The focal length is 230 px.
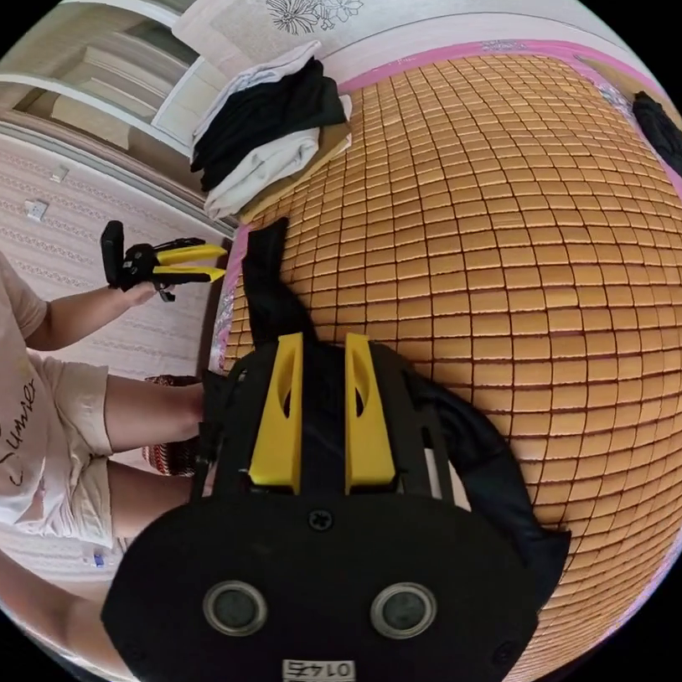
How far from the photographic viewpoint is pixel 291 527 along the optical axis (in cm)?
4.3

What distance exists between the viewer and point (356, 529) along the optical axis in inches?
1.70

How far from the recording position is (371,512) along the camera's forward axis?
0.153 feet

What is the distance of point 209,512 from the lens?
1.66 inches

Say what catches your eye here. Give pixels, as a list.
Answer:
- person (11, 413)

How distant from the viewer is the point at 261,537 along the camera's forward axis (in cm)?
4.0

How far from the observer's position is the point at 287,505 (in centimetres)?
4.7

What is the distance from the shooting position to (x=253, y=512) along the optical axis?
0.04 m
